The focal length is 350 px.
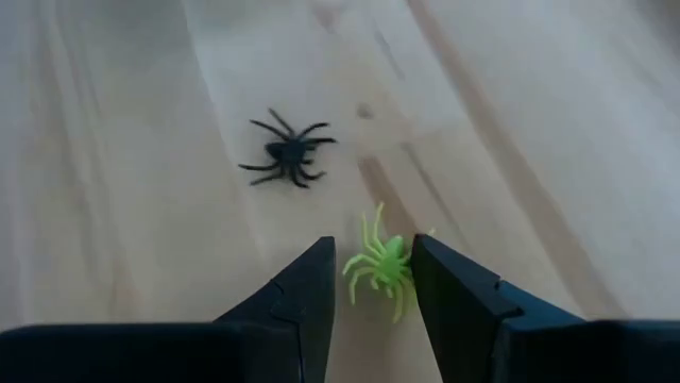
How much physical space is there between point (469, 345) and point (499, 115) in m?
0.084

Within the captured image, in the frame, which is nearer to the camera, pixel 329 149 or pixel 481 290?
pixel 481 290

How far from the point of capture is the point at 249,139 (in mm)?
132

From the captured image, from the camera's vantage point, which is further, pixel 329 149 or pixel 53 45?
pixel 53 45

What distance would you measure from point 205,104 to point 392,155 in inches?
3.09

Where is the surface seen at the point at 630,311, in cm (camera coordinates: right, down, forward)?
(8.4, 3.6, 10.1)

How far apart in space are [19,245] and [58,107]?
0.195ft

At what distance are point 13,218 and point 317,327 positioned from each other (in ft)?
0.474

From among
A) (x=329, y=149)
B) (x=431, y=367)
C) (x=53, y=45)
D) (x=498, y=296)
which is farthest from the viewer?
(x=53, y=45)

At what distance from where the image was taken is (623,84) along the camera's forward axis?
0.119 m

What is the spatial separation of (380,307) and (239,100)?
0.095 metres

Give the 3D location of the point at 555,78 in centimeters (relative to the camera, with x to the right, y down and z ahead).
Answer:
(7.4, -4.1, 12.2)

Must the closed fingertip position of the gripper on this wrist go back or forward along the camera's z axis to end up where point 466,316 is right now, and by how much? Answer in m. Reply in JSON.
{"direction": "back", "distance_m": 0.040}

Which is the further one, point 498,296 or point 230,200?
point 230,200

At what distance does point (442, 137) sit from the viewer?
0.122 m

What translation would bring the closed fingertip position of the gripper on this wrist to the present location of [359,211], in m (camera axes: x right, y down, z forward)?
(-0.006, -0.012, 0.010)

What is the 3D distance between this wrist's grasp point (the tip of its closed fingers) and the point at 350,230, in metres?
0.014

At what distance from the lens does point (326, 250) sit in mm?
92

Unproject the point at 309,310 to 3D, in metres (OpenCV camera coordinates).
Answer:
(-0.007, 0.022, 0.064)

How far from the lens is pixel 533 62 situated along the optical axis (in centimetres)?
12.5

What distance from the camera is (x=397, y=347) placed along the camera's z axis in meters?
0.107

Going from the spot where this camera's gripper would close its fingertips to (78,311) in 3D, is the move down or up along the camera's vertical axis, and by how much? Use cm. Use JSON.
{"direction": "down", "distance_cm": 2.5}

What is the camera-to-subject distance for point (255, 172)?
0.421ft

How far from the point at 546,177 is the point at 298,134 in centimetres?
8.8

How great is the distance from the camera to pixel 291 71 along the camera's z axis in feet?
0.451

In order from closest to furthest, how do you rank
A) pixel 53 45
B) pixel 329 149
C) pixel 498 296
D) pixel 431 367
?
pixel 498 296
pixel 431 367
pixel 329 149
pixel 53 45

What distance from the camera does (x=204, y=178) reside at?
130 millimetres
